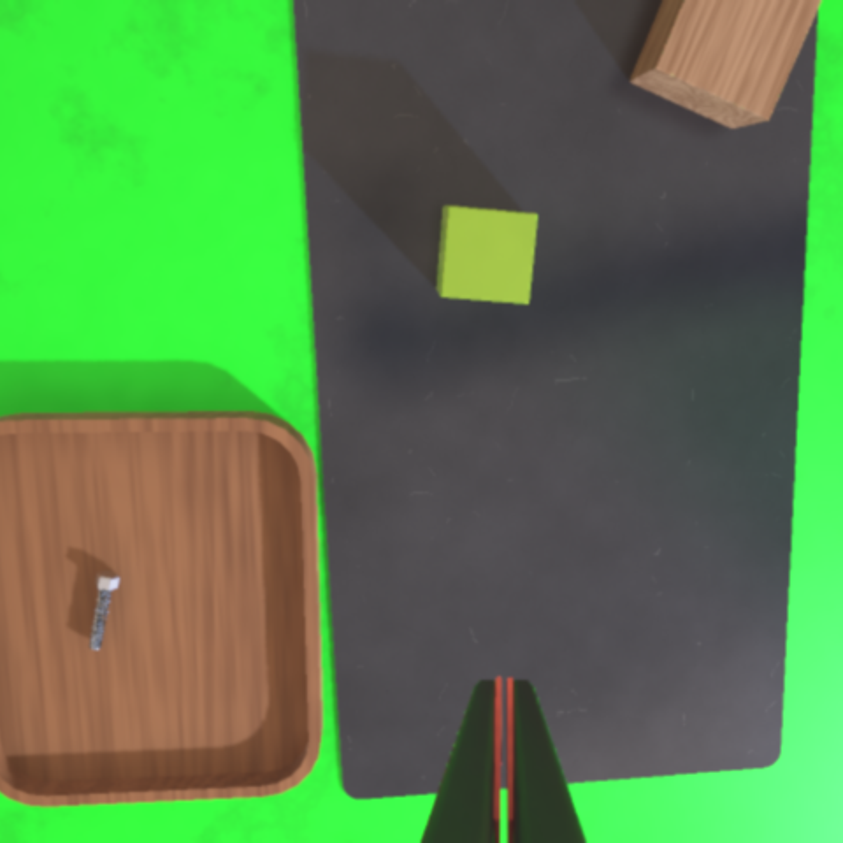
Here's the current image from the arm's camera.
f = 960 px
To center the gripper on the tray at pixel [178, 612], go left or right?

left

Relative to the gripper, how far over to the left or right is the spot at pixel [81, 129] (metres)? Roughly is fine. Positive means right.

-0.16

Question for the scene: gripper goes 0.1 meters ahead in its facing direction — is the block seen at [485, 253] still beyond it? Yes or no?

Yes.

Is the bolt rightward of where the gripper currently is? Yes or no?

No.

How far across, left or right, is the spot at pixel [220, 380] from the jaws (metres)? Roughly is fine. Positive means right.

-0.11

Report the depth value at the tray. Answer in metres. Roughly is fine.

0.40

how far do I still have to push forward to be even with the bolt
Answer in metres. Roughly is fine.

0.20

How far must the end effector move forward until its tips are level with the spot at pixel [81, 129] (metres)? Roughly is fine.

0.27

